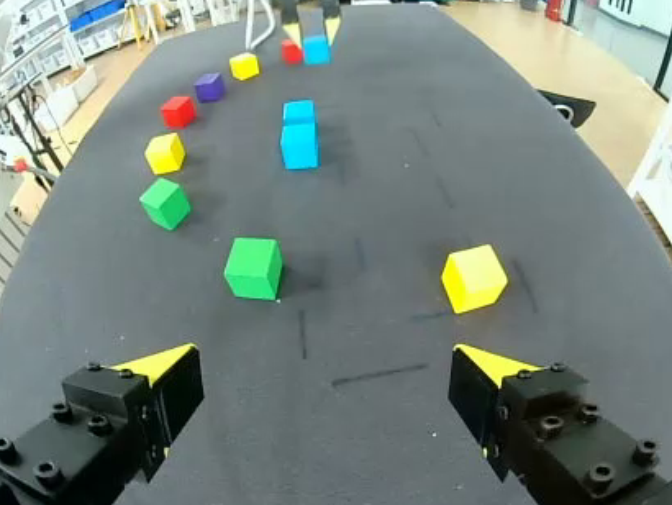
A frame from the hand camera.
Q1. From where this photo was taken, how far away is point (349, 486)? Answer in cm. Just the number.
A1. 16.1

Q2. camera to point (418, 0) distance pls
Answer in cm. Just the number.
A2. 314.7

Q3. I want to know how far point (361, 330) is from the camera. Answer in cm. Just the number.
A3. 21.9

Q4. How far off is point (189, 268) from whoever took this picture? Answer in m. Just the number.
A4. 0.256

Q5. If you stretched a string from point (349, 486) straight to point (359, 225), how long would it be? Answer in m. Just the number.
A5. 0.187

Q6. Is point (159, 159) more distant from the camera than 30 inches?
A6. no

